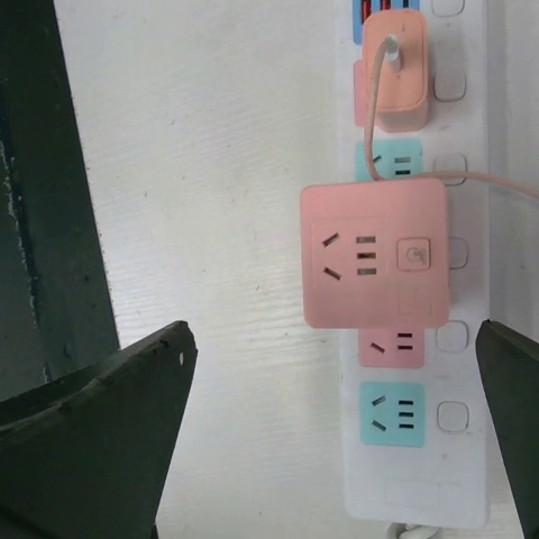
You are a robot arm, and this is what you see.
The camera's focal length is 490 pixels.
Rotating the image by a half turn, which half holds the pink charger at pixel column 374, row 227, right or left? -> left
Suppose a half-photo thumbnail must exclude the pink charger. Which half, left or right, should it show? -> left
